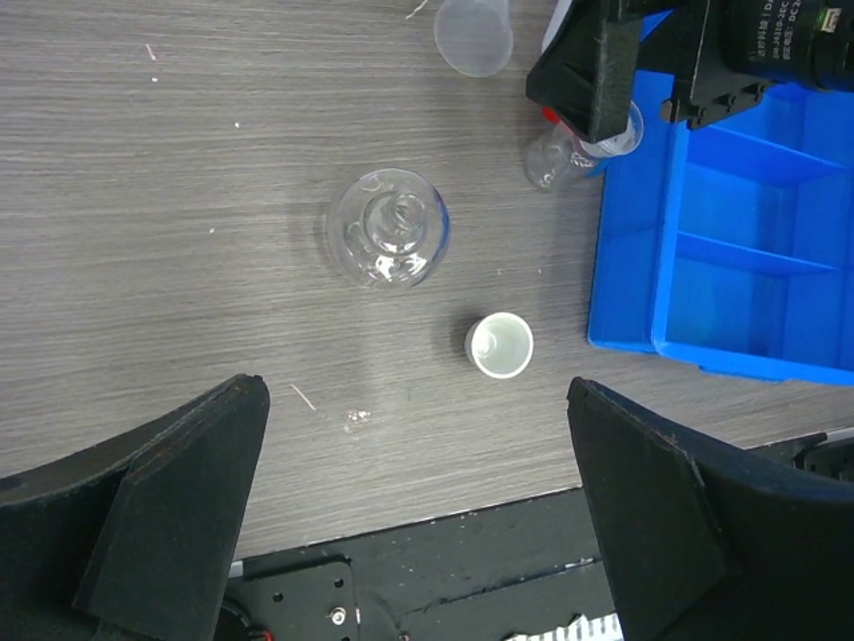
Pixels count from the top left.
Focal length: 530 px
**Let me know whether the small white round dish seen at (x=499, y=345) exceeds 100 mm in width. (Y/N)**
N

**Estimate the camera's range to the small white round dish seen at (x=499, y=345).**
~371 mm

